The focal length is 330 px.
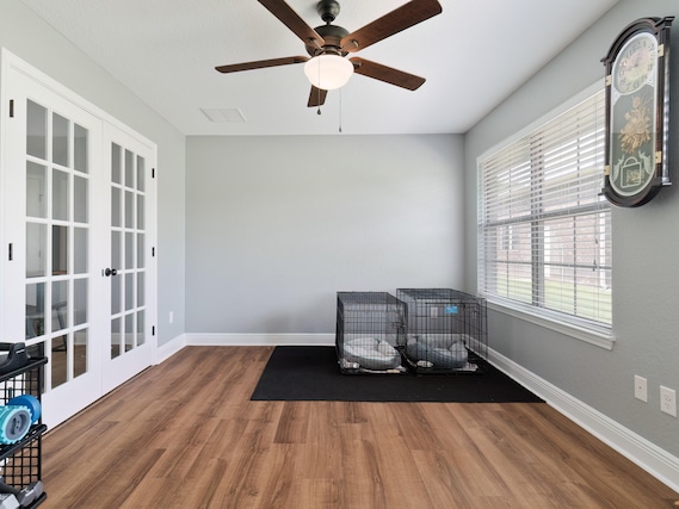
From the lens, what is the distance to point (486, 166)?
3.57 metres

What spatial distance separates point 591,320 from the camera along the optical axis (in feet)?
7.21

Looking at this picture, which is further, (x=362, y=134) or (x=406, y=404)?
(x=362, y=134)

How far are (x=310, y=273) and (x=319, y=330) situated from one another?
69 centimetres

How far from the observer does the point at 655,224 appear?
1751 mm

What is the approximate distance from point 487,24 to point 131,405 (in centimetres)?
345

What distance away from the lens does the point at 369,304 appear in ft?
11.5

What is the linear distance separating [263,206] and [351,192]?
1.06m

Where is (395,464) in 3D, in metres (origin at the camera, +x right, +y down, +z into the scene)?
(0.29, 1.10, 1.77)

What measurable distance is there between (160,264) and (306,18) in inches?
102

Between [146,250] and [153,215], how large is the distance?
36cm

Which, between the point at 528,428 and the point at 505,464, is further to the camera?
the point at 528,428

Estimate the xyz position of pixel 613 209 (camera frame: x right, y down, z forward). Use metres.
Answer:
(1.57, -0.26, 2.00)

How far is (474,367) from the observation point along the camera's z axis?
3.12 metres

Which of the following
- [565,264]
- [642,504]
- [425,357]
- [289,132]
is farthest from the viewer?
[289,132]

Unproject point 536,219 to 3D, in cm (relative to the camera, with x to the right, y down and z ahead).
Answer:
(157, -28, 275)

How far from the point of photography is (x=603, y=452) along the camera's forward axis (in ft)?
6.26

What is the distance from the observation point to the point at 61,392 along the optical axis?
6.74 feet

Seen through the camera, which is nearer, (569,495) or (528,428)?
(569,495)

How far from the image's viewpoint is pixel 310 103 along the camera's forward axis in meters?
2.39

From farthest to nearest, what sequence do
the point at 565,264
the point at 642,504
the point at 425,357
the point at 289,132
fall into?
the point at 289,132, the point at 425,357, the point at 565,264, the point at 642,504

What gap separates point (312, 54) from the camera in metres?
1.83

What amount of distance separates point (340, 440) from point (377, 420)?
351 mm
